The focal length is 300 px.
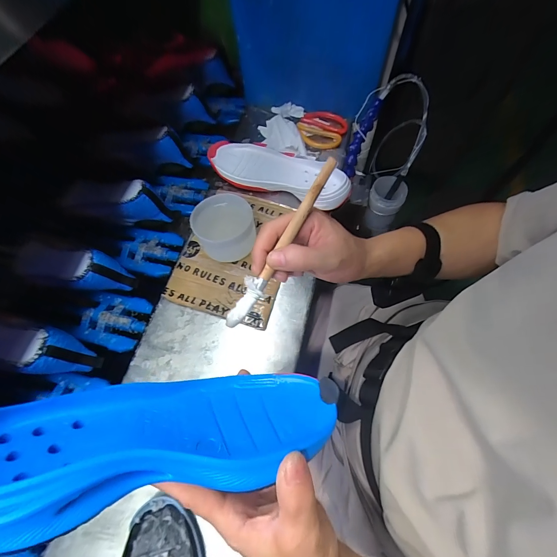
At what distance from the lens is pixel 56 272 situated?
48.1 centimetres

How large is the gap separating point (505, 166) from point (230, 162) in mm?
1468

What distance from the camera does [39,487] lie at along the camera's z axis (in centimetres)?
15.2

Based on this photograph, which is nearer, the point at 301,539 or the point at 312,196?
the point at 301,539

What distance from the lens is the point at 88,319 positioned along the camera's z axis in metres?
0.513

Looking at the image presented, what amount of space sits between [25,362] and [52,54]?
0.891 meters

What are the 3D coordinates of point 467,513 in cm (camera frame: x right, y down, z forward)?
(14.7, 18.3, 23.1)

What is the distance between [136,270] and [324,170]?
43.2 cm

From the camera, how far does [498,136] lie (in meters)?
1.241

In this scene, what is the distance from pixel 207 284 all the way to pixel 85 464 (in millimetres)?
334

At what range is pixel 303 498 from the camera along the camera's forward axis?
7.25 inches

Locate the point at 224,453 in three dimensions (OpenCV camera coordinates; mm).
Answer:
(-37, 118, 200)

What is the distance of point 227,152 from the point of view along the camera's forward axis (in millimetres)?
583

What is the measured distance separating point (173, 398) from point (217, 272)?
273mm

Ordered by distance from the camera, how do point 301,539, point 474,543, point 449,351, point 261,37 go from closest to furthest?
point 301,539 < point 474,543 < point 449,351 < point 261,37

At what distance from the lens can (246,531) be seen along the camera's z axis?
20.5 cm

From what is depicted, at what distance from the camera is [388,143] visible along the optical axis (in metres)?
0.746

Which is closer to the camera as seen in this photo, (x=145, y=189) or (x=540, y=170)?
(x=145, y=189)

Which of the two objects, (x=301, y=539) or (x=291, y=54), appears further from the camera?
(x=291, y=54)

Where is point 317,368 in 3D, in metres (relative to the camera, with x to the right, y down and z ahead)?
(0.074, 0.171, 0.566)

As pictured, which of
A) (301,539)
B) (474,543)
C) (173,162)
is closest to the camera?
(301,539)

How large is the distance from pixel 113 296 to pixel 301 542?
48.1 centimetres

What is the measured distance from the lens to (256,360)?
1.419ft
